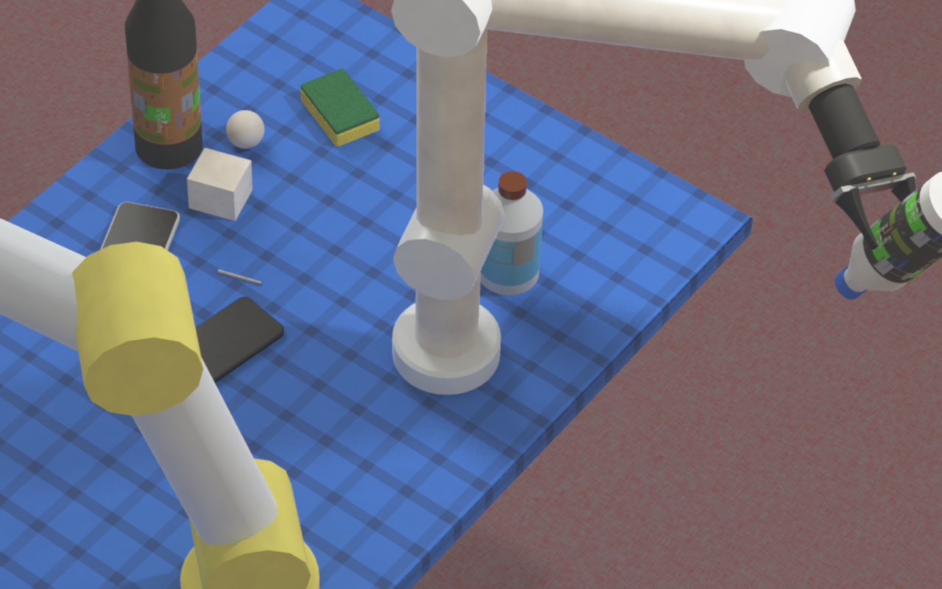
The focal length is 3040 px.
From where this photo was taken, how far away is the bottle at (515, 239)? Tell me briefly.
Looks like 321 cm.
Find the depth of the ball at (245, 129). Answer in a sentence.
I'd say 338 cm.
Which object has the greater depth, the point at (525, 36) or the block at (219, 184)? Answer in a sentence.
The point at (525, 36), it's more distant.
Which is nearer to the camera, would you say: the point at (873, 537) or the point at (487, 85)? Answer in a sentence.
The point at (487, 85) sits closer.
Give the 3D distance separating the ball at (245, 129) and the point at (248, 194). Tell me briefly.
About 8 cm.
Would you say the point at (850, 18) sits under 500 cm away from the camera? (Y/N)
Y
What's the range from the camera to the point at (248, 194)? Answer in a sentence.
It's about 336 cm away.
